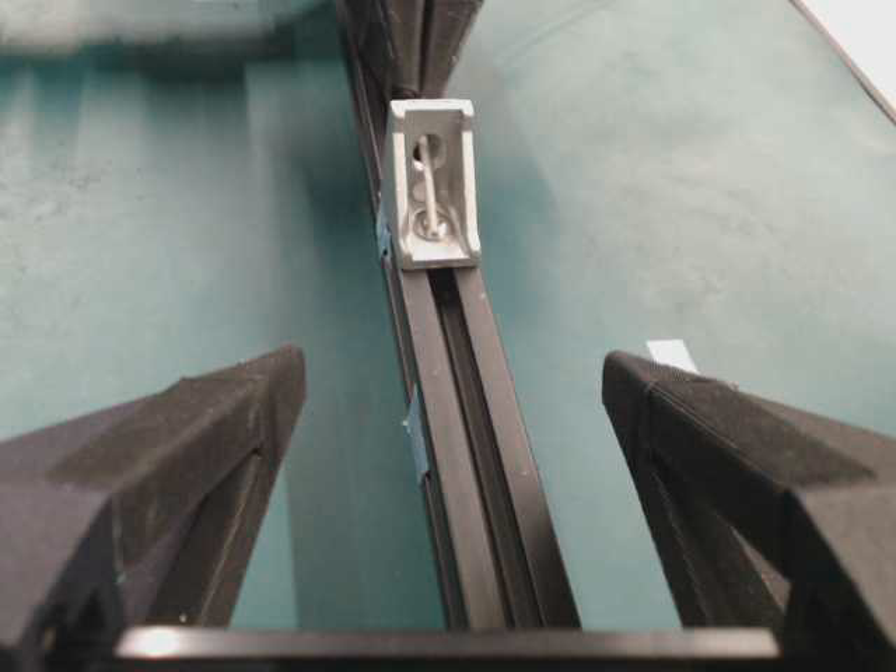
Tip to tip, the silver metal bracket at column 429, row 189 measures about 3.8 cm.
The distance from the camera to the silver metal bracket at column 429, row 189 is 21.5 cm.
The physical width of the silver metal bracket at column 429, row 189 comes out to 2.2 cm.
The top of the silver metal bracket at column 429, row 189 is 6.3 cm above the tabletop.
